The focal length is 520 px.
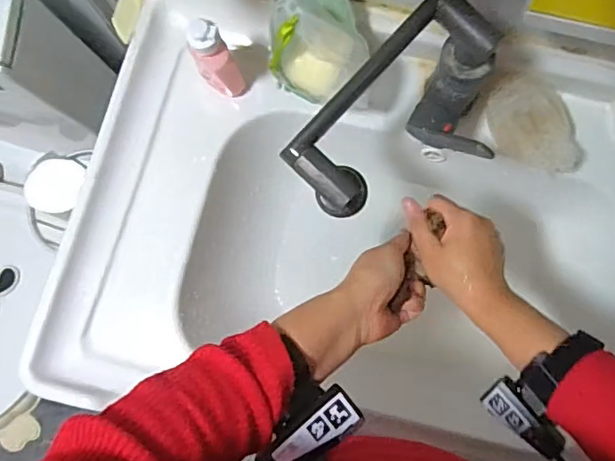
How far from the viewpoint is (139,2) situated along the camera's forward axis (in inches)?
23.91

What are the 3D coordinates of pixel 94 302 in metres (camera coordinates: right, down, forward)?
(-0.218, 0.074, 0.572)

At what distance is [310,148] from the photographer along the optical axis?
1.430 ft

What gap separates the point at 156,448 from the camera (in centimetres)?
32.8

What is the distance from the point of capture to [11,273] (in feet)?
3.28

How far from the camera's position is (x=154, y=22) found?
0.59 meters

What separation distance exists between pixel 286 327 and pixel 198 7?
38.5 cm

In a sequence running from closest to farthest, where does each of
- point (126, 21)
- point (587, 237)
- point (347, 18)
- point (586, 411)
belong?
point (586, 411) → point (347, 18) → point (587, 237) → point (126, 21)

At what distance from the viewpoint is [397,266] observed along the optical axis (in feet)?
1.45

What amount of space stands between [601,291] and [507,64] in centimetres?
27.1

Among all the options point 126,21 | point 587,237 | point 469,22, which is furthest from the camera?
point 126,21

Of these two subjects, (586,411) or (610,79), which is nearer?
(586,411)

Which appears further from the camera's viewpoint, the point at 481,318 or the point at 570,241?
the point at 570,241

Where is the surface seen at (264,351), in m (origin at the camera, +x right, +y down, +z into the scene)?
(-0.028, 0.085, 0.375)

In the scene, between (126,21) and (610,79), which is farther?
(126,21)

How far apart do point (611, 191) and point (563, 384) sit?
10.97 inches

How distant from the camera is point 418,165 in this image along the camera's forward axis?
0.61 meters

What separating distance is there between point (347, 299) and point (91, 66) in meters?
0.63

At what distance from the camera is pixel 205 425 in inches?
13.46

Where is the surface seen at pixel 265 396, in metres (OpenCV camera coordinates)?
(-0.027, 0.114, 0.368)

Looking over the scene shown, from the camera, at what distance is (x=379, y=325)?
0.43m

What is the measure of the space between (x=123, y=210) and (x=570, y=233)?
503 millimetres

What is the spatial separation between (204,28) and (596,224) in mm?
463
